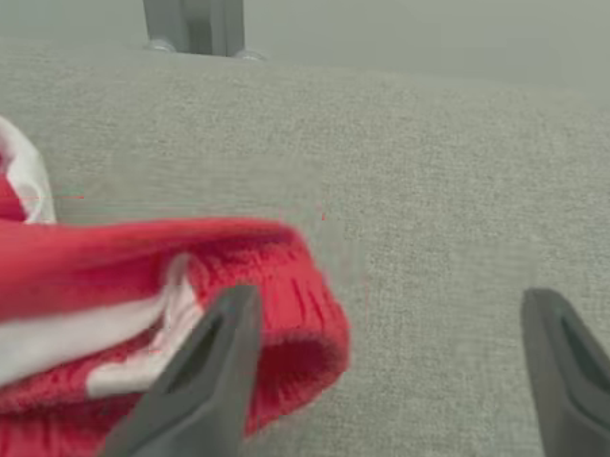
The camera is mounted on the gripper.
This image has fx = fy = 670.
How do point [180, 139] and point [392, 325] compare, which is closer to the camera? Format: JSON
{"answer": "point [392, 325]"}
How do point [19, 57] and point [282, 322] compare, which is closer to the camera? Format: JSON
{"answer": "point [282, 322]"}
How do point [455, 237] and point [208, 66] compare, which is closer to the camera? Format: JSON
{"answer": "point [455, 237]"}
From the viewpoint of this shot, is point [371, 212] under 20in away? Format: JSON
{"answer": true}
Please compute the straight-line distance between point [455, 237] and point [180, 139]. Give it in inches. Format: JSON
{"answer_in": 4.8}
